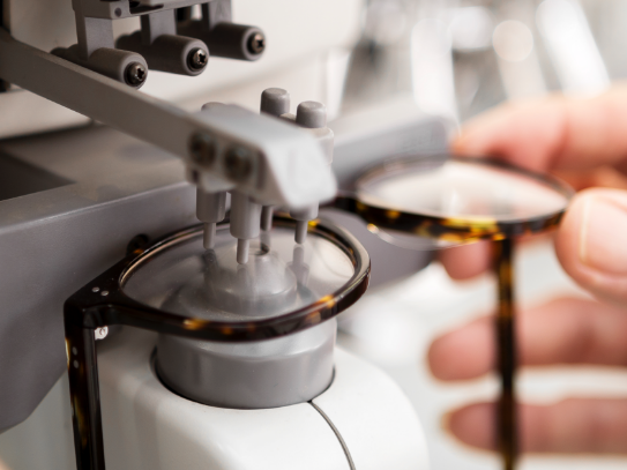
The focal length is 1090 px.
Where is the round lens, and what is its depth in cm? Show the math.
Location: (240, 283)
Opposite edges: (122, 285), (356, 267)
Apparent size = sqrt((356 - 122)^2 + (285 - 267)^2) = 235 px
Actual size: about 5.0 cm
Distance = focal length * actual size / apparent size = 1090 * 5.0 / 235 = 23.2 cm
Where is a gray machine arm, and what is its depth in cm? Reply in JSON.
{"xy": [176, 129], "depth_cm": 19.6}
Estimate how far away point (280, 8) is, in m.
0.309
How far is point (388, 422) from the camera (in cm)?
23.2
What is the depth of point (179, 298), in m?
0.231
